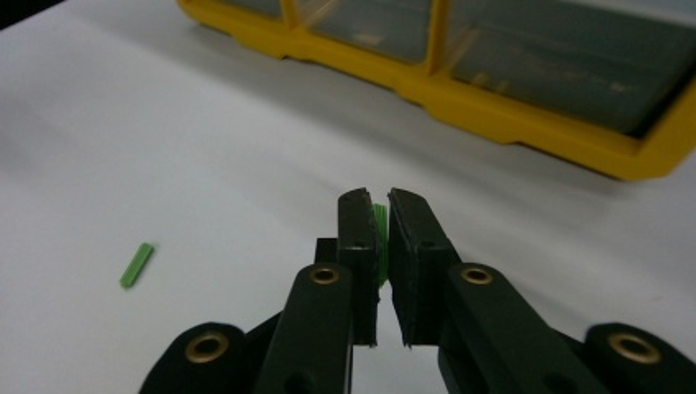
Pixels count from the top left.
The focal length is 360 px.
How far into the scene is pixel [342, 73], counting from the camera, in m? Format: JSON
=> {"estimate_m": 0.278}
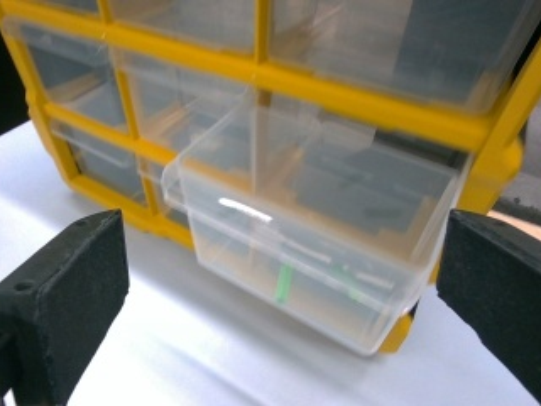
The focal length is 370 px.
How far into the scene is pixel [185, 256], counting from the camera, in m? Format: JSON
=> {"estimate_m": 0.371}
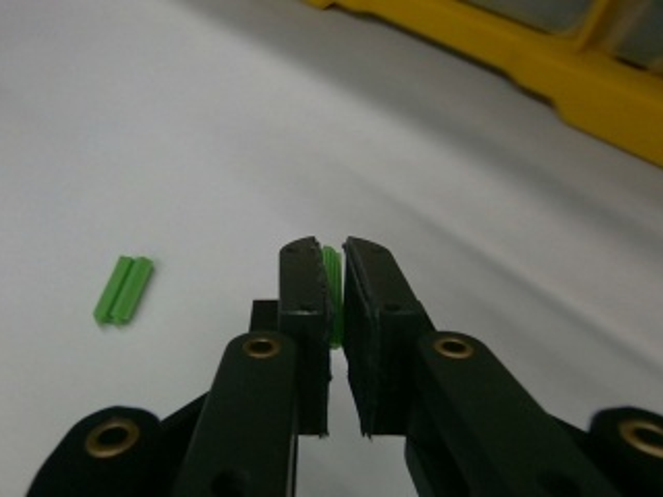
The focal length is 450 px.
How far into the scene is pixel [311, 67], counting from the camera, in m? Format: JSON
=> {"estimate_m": 0.224}
